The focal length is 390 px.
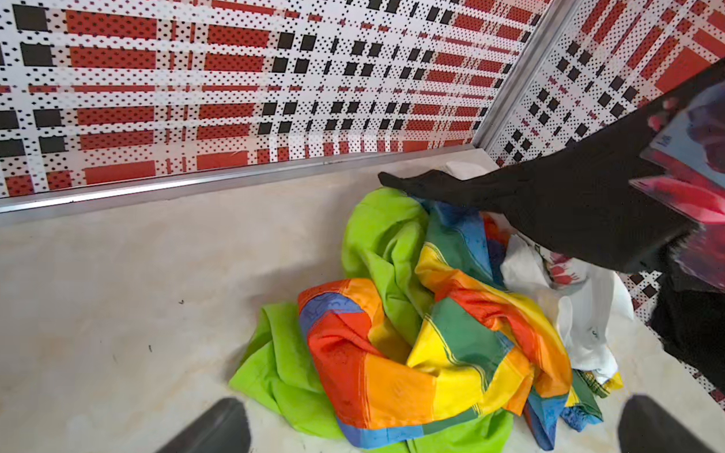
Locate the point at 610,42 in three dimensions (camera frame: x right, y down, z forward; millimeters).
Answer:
(451, -315, 622)

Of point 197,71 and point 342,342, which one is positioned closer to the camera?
point 342,342

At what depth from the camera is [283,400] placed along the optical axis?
1.267 feet

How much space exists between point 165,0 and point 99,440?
0.36 m

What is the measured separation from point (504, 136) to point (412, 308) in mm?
591

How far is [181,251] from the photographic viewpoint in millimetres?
468

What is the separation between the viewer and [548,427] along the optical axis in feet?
1.30

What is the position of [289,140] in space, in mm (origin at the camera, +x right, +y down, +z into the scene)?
(-108, -127, 632)

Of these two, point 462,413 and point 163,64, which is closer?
point 462,413

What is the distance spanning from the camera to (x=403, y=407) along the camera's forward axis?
12.93 inches

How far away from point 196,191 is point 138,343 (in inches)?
7.66

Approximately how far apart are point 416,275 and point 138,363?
10.36 inches

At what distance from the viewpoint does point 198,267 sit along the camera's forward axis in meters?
0.46

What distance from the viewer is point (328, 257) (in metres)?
0.52

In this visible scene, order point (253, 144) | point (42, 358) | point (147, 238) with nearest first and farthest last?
1. point (42, 358)
2. point (147, 238)
3. point (253, 144)

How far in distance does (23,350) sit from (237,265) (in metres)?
0.17

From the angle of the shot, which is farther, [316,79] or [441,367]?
[316,79]

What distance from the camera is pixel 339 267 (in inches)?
20.33

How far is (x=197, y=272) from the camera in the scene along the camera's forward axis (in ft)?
1.50

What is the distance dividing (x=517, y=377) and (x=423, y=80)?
490mm

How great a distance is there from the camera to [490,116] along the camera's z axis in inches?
32.98

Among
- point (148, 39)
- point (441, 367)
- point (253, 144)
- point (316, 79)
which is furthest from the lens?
point (253, 144)

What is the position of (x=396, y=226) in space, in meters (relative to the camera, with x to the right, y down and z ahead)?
(0.045, -0.001, 0.482)
